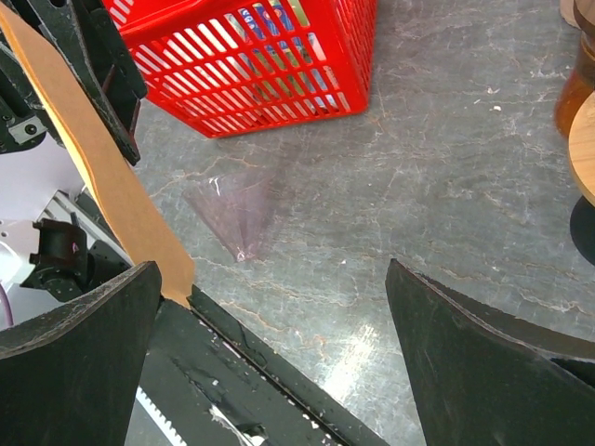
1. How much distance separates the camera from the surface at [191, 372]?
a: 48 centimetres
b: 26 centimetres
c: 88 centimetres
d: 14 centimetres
a
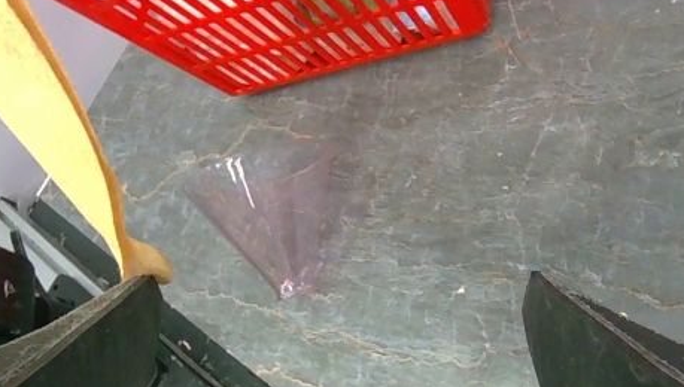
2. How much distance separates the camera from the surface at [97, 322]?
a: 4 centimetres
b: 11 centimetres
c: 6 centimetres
b
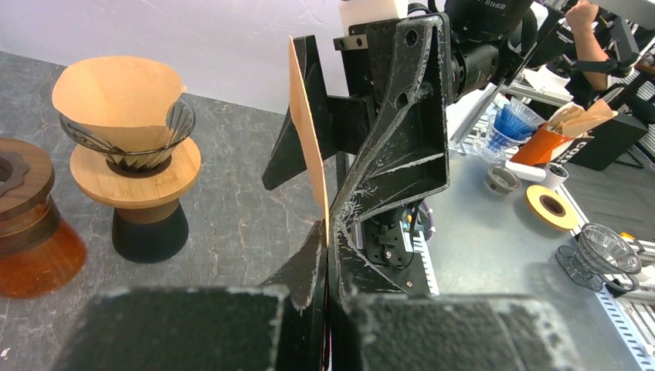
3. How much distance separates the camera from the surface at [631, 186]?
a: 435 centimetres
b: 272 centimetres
b
